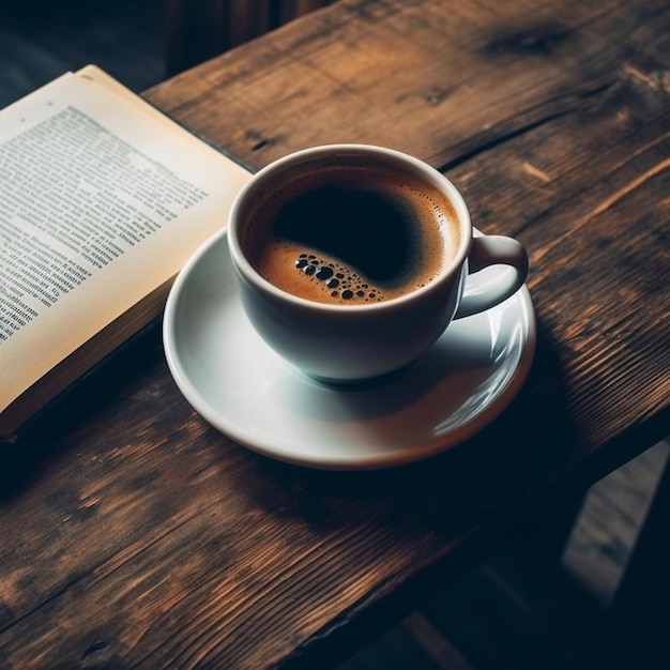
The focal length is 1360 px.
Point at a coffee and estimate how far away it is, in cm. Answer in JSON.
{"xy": [352, 235], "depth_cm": 52.6}
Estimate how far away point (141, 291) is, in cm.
54.4
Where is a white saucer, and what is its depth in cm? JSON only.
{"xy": [339, 412], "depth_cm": 50.7}
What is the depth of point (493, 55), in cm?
69.0
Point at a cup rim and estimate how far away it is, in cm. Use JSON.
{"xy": [346, 150], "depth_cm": 53.2}
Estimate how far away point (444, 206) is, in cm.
52.1
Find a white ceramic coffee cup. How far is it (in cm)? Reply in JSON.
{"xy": [367, 322], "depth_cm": 47.4}
